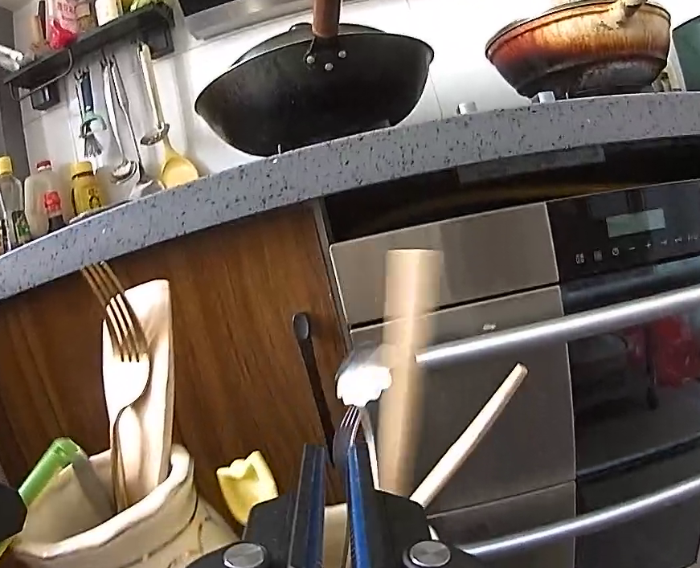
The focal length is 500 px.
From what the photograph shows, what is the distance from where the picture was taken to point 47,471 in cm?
15.8

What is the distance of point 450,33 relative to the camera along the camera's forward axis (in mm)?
938

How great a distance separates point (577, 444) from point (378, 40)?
0.516m

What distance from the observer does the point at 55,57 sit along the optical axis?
0.850 meters

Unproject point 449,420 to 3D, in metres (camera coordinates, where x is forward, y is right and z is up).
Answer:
(0.447, 0.095, -0.127)

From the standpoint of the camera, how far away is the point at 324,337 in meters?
0.439

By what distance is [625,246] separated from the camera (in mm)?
421

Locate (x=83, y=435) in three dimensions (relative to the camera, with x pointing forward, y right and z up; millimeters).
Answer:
(466, -292, -160)

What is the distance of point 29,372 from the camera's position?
1.505 feet

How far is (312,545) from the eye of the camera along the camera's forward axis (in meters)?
0.079

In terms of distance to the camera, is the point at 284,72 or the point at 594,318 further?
the point at 284,72

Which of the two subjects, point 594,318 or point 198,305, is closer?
point 594,318

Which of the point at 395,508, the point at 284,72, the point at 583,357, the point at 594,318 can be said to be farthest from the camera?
the point at 284,72

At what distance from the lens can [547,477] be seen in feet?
1.485

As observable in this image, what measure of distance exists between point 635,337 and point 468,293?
0.594ft

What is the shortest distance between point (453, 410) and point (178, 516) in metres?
0.338

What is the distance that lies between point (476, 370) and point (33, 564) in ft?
1.268

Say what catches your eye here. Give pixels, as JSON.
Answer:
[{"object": "wooden stick", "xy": [407, 367]}]
